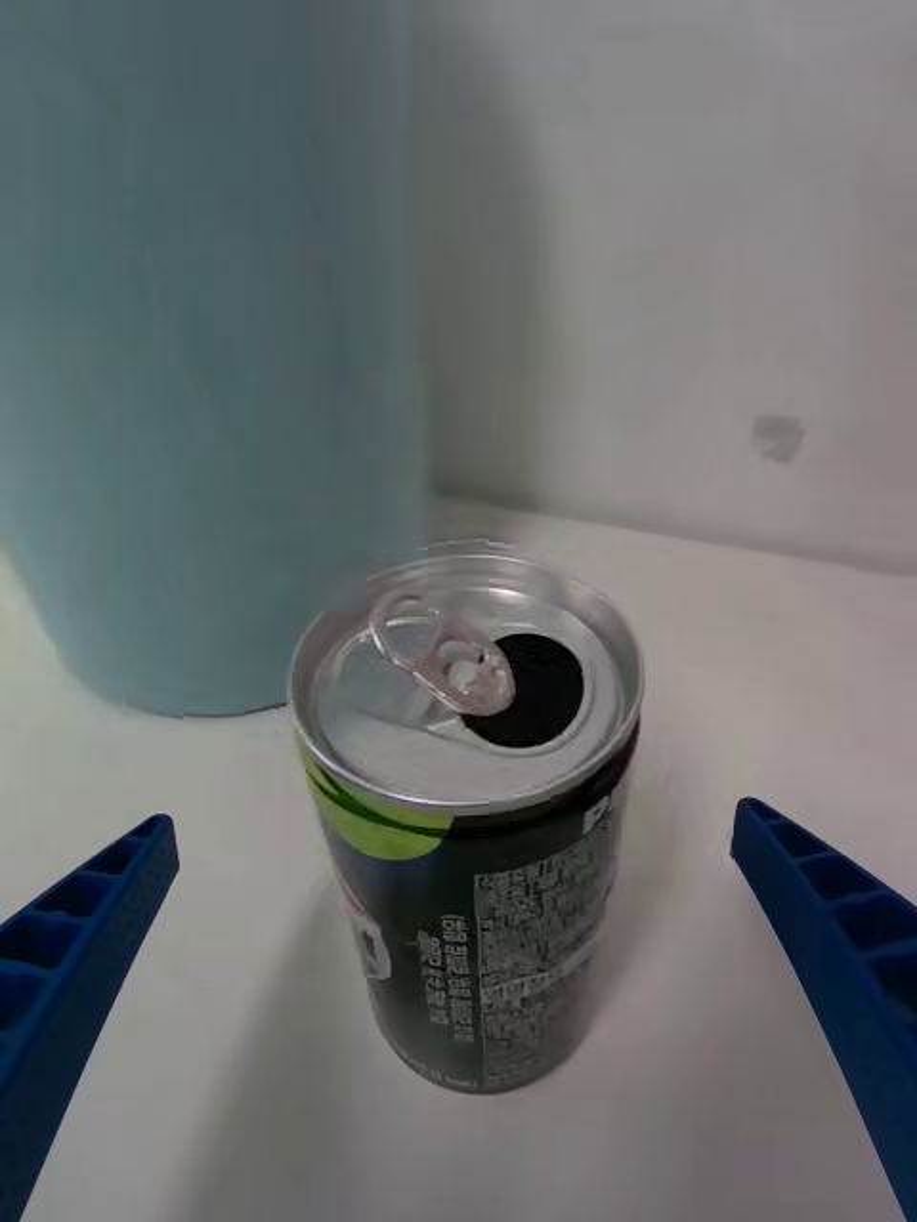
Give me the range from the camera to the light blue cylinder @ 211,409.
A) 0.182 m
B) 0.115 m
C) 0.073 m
A
